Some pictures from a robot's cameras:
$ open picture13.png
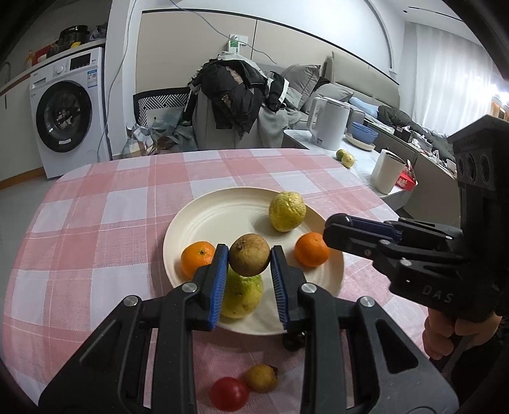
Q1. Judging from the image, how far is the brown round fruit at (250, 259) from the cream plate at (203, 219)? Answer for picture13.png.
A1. 0.138 m

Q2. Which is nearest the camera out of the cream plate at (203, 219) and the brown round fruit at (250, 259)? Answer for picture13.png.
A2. the brown round fruit

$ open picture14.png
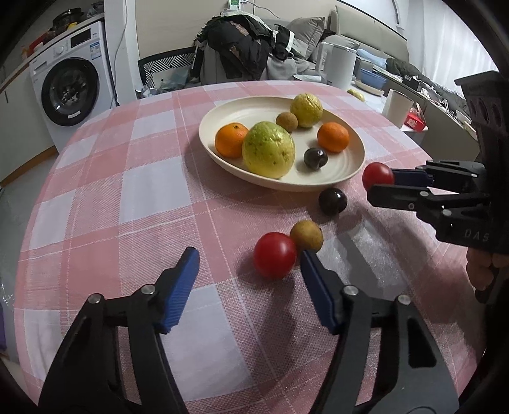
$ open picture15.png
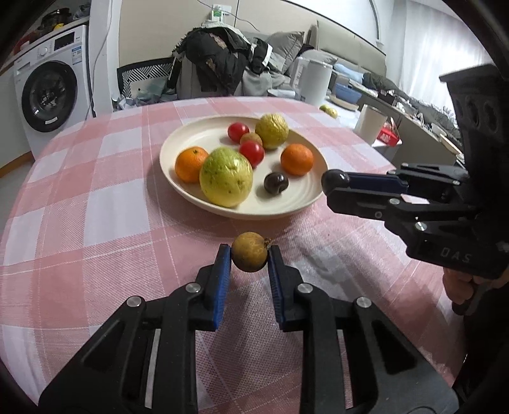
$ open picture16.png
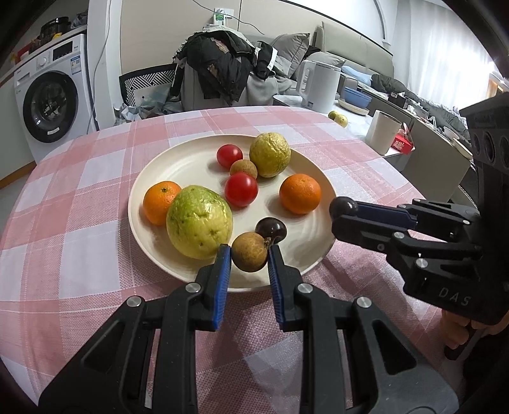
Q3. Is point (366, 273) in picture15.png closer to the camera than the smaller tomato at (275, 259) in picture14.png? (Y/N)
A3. N

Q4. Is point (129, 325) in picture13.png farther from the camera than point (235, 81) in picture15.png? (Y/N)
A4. N

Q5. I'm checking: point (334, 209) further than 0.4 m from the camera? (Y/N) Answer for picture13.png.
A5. N

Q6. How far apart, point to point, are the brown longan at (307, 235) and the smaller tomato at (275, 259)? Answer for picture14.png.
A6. 0.030 m

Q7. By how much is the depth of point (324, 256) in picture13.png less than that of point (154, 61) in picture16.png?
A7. 0.995 m

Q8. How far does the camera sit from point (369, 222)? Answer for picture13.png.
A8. 0.133 m

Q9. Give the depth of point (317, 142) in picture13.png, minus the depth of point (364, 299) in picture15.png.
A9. 0.753 m

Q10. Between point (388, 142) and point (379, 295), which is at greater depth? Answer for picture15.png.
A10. point (388, 142)

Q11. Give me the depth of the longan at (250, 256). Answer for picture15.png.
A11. 0.110 m

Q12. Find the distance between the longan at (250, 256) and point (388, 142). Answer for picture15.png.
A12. 0.865 m

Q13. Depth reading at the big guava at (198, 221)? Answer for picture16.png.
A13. 0.117 m

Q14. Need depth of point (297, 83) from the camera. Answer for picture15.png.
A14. 0.749 m

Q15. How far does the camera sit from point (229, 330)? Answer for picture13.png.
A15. 0.143 m

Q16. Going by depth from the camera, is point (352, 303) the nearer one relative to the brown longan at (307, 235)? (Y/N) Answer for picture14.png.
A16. Y

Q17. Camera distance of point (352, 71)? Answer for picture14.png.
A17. 0.663 m

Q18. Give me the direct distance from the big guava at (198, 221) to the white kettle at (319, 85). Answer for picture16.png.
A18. 0.807 m

